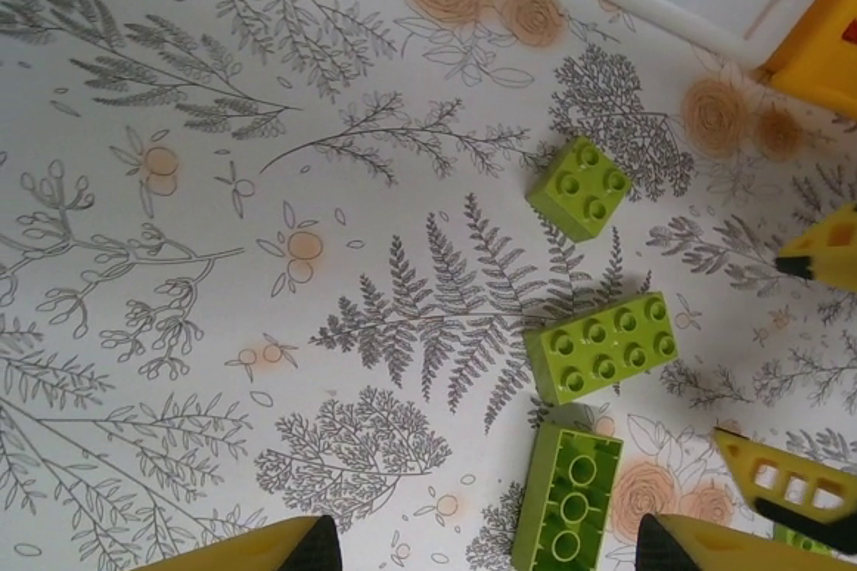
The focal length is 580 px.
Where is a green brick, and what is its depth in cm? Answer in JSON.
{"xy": [558, 537], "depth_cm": 24.6}
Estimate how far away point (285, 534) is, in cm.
8.2
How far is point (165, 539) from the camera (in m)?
0.208
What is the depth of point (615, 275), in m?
0.270
